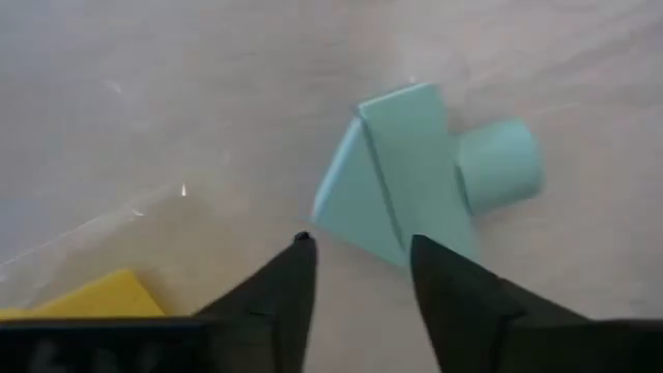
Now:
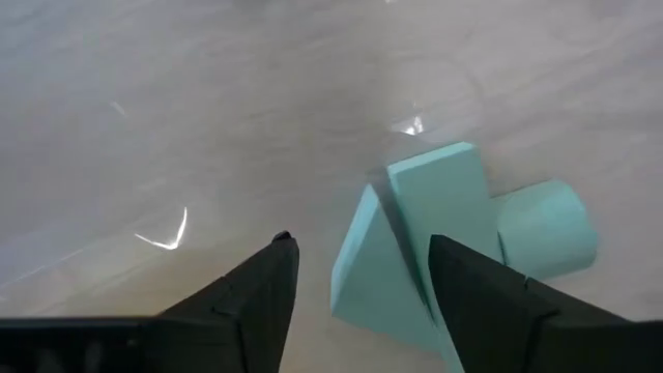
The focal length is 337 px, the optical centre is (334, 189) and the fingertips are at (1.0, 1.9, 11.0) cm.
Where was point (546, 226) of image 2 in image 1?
[499, 158]
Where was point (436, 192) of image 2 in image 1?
[401, 125]
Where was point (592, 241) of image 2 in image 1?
[538, 172]
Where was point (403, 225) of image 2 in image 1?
[373, 156]
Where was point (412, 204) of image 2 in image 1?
[381, 136]
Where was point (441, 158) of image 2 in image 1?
[405, 93]
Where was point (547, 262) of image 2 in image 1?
[500, 192]
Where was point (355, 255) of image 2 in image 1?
[335, 182]
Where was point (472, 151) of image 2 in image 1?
[433, 88]
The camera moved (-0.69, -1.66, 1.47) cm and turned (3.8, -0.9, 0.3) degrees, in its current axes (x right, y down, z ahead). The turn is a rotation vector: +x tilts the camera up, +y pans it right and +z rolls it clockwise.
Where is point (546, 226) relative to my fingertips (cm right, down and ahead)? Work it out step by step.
Match in image 1: (499, 158)
Lens distortion: small
Corrected for the turn = (499, 158) rotated by (-3.8, 0.9, -0.3) degrees = (505, 179)
Disparity in y = 179 - 226 = -47 px
Pixels from centre = 179 - 189 = -10 px
Depth = (focal length * move down - pixels from centre * move ahead) / disparity = (337 * (-1.66) - (-10) * 1.47) / (-47) = (-559.42 - (-14.7)) / (-47) = -544.72 / (-47) = 11.6 cm
Right of the camera = (x - centre x) * depth / focal length = (546 - 334) * 11.6 / 337 = 7.3 cm
Down from the camera = (y - centre y) * depth / focal length = (226 - 189) * 11.6 / 337 = 1.3 cm
Offset = (right, down, depth) - fingertips = (7.3, 1.3, 11.6) - (1.0, 1.9, 11.0) = (6.3, -0.6, 0.6) cm
Between the fingers? no
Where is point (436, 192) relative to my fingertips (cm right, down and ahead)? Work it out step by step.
Match in image 1: (401, 125)
Lens distortion: small
Corrected for the turn = (401, 125) rotated by (-3.8, 0.9, -0.3) degrees = (406, 147)
Disparity in y = 147 - 192 = -45 px
Pixels from centre = 147 - 189 = -42 px
Depth = (focal length * move down - pixels from centre * move ahead) / disparity = (337 * (-1.66) - (-42) * 1.47) / (-45) = (-559.42 - (-61.74)) / (-45) = -497.68 / (-45) = 11.1 cm
Right of the camera = (x - centre x) * depth / focal length = (436 - 334) * 11.1 / 337 = 3.4 cm
Down from the camera = (y - centre y) * depth / focal length = (192 - 189) * 11.1 / 337 = 0.1 cm
Offset = (right, down, depth) - fingertips = (3.4, 0.1, 11.1) - (1.0, 1.9, 11.0) = (2.4, -1.8, 0.1) cm
Between the fingers? maybe
